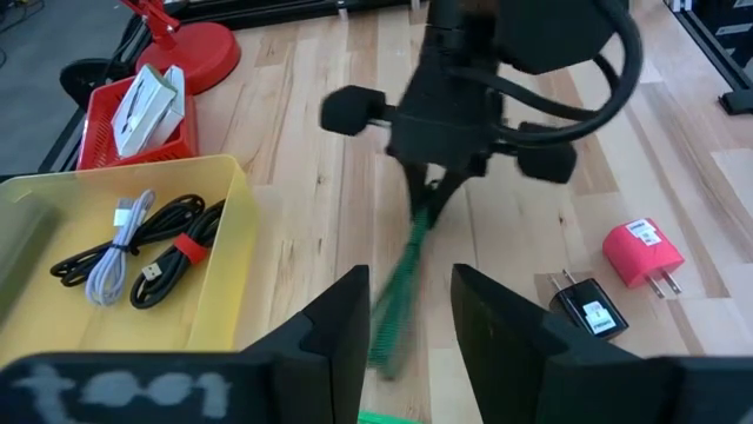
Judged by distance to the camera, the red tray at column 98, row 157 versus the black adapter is farther.
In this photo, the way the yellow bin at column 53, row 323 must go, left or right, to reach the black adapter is right.
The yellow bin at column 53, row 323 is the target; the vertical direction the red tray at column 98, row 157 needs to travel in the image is down.
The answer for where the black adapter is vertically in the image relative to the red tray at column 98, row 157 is down.
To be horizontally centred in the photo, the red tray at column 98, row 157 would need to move right.
